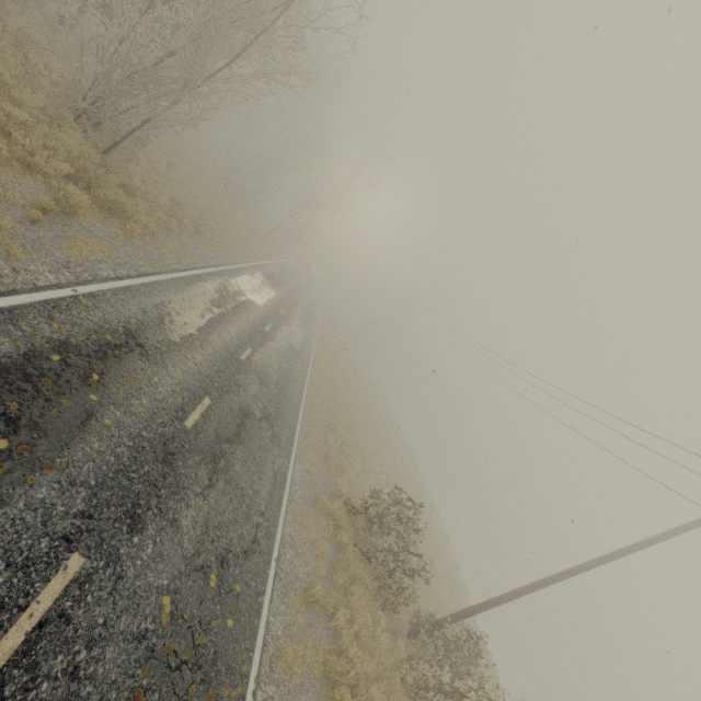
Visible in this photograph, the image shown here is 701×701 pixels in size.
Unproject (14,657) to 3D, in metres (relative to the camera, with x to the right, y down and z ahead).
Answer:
(-3.35, 3.06, 3.49)

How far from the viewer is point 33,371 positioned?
5.45 metres

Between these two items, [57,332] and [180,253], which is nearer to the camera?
[57,332]

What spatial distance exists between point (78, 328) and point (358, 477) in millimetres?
14178

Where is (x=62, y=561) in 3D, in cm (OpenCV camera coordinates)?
(-354, 260, 432)

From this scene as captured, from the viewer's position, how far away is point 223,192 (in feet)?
94.8

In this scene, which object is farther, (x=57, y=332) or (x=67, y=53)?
(x=67, y=53)

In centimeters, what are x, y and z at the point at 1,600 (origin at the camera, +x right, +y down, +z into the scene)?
(-363, 260, 364)

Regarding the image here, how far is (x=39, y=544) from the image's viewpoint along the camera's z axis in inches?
166

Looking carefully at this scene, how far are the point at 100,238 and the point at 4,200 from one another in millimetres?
2350

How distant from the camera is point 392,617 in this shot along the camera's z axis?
464 inches

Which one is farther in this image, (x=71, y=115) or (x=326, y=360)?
(x=326, y=360)

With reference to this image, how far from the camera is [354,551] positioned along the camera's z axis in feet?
39.4

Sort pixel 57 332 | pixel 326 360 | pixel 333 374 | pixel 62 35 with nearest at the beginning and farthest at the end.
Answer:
1. pixel 57 332
2. pixel 62 35
3. pixel 333 374
4. pixel 326 360

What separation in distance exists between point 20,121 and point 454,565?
31.2 meters

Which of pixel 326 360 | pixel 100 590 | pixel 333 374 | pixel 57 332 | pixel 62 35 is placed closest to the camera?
pixel 100 590

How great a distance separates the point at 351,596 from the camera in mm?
10281

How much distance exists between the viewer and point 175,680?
4.73 m

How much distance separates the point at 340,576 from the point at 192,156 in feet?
97.1
